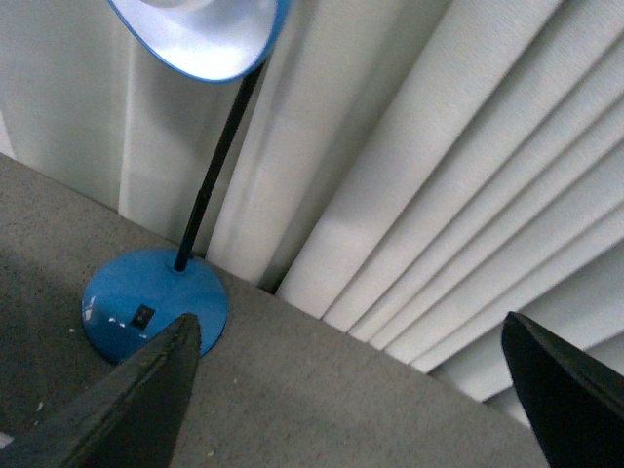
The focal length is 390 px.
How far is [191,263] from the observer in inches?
16.80

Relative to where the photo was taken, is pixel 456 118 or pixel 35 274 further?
pixel 35 274

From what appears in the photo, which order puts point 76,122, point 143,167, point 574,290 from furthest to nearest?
1. point 76,122
2. point 143,167
3. point 574,290

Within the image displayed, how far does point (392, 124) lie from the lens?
0.30m

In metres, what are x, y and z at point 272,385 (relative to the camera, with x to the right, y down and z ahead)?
(-0.041, 0.150, 0.396)

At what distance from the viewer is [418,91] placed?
0.898ft

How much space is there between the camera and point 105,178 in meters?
0.49

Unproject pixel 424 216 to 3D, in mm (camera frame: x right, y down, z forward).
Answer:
(94, -18, 326)

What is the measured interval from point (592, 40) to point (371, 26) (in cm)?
13.0

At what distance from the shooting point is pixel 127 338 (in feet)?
1.15

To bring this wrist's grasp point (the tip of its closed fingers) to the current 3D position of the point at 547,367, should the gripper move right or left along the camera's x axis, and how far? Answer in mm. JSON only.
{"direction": "right", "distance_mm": 42}

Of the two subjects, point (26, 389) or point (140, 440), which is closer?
point (140, 440)

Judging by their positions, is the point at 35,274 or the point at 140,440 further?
the point at 35,274

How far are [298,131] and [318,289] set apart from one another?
19.0 cm

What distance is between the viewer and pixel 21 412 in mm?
301

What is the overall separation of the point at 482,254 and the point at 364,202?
11.3cm

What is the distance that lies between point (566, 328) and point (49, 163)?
1.991 ft

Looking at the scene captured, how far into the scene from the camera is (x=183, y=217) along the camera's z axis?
484 millimetres

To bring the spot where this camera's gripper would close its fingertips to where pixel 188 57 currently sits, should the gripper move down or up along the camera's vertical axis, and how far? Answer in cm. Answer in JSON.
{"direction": "up", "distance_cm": 11.6}

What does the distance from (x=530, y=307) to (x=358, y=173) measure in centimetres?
24.2

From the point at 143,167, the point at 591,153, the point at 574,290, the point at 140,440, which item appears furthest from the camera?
the point at 143,167

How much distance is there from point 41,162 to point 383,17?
17.07 inches

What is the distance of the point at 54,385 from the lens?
1.053ft

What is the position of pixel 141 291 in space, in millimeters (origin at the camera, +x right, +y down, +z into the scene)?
(-168, 51, 380)

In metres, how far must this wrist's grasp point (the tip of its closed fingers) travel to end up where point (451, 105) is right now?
0.21

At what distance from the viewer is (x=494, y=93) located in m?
0.25

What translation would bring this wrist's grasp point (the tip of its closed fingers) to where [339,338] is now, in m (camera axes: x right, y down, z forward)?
(0.025, 0.098, 0.368)
